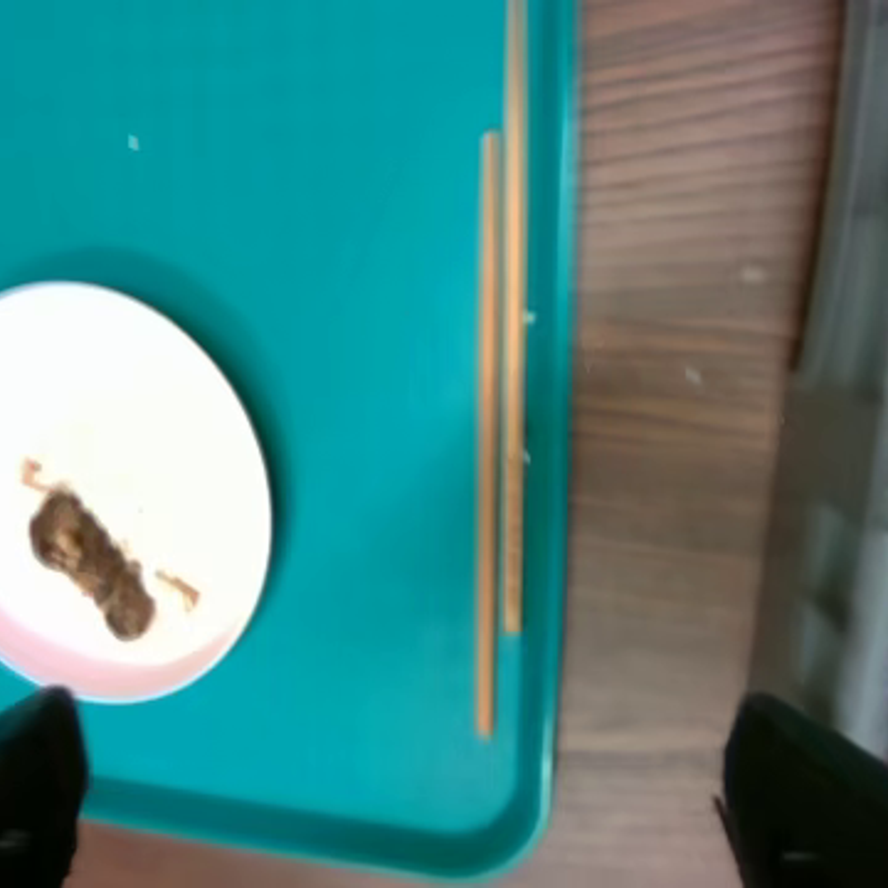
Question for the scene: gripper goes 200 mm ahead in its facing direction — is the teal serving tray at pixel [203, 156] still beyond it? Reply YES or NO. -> YES
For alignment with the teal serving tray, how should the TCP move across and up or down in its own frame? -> left 84 mm; up 41 mm
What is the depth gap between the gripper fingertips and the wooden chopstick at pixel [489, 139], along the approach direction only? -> 246 mm
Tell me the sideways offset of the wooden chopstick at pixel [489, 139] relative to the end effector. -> right 31 mm
